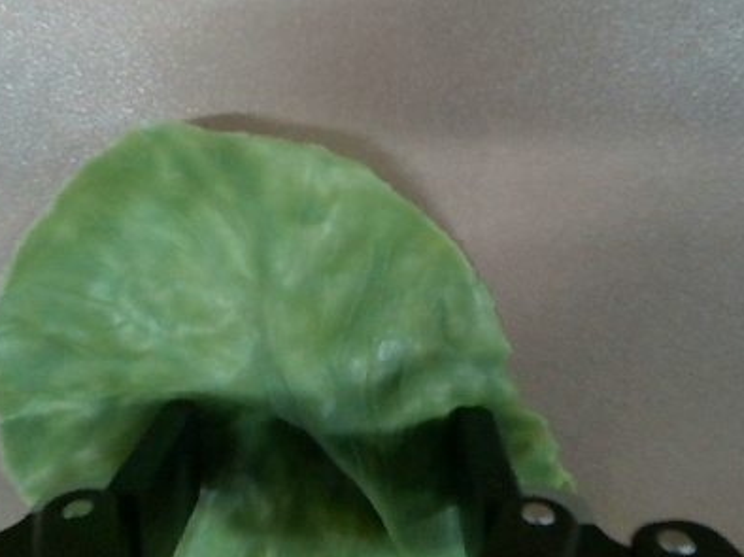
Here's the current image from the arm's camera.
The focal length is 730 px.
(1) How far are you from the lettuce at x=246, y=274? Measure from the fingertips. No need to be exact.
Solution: 6 centimeters
